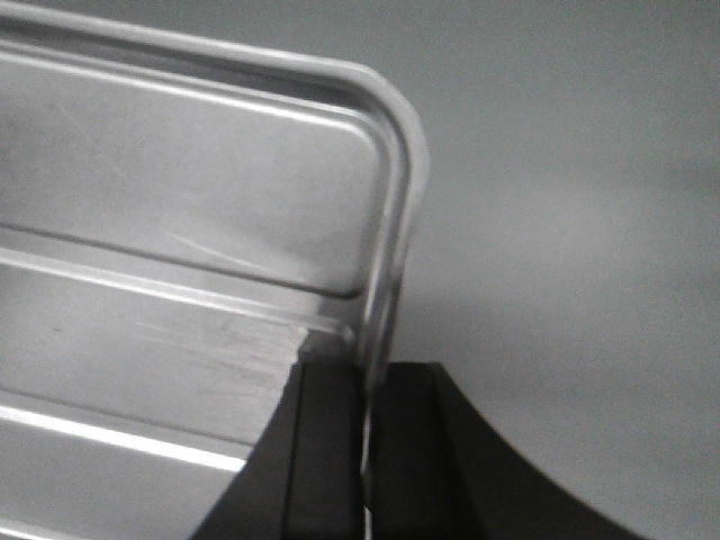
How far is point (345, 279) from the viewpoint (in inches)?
4.96

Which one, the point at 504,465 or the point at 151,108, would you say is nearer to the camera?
the point at 504,465

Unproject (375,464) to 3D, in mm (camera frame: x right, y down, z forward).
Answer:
(3, 33, 87)

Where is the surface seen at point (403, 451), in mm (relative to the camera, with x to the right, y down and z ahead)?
(7, 31, 87)

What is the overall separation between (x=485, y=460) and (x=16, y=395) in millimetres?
128

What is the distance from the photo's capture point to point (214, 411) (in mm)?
144

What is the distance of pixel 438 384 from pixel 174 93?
83 mm

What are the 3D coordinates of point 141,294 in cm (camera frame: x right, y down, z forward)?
(-5.3, 1.0, 13.5)

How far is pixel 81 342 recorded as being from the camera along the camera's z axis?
14.0 centimetres

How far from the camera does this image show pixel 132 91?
12.3 centimetres

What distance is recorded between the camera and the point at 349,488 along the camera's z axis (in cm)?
7.8

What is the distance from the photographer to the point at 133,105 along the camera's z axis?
12.4 centimetres

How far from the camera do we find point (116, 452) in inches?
5.84

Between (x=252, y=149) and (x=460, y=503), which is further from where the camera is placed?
(x=252, y=149)

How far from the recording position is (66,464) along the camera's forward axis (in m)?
0.150

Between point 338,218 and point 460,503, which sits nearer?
point 460,503

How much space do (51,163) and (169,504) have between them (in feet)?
0.304

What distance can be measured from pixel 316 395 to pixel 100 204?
7.1 cm

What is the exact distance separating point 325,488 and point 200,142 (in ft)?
0.265

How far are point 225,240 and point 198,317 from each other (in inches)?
0.83

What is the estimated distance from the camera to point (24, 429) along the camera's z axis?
149 mm
